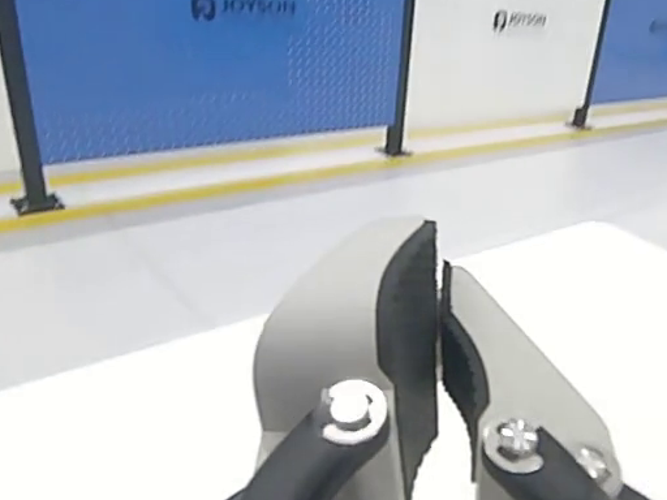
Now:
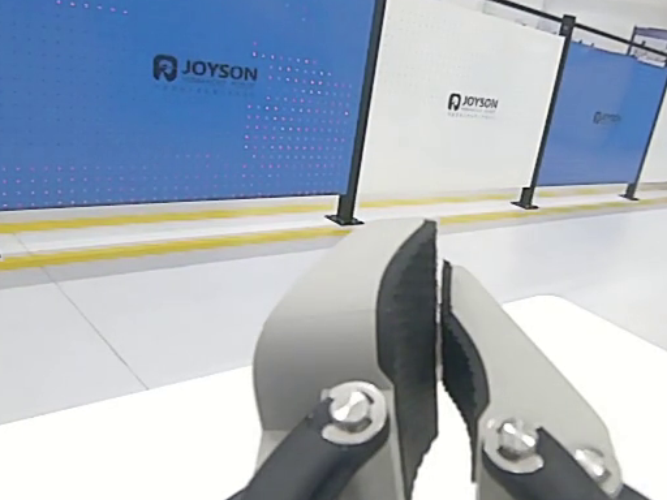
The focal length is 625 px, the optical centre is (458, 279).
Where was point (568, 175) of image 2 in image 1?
[624, 90]
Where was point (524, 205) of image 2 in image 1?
[577, 125]
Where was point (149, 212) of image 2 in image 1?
[202, 156]
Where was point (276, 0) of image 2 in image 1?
out of view
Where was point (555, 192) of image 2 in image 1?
[610, 109]
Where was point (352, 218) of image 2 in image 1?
[401, 149]
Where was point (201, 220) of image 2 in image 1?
[253, 161]
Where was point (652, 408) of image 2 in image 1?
out of view
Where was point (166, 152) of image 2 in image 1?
[212, 95]
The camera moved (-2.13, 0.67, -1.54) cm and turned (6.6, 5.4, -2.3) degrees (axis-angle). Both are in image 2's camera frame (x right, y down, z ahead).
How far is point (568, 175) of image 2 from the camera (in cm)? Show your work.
Same point in image 1: (624, 90)
Lens distortion: small
Corrected for the turn = (624, 90) rotated by (-6.6, -5.4, 2.3) degrees = (564, 175)
Disparity in x = 564 − 568 = -4 px, too small to triangulate
Estimated depth ≈ 416.5 cm
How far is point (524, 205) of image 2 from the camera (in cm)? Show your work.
Same point in image 1: (577, 125)
Lens distortion: small
Corrected for the turn = (577, 125) rotated by (-6.6, -5.4, 2.3) degrees = (519, 205)
Disparity in x = 519 − 524 = -5 px, too small to triangulate
Estimated depth ≈ 390.9 cm
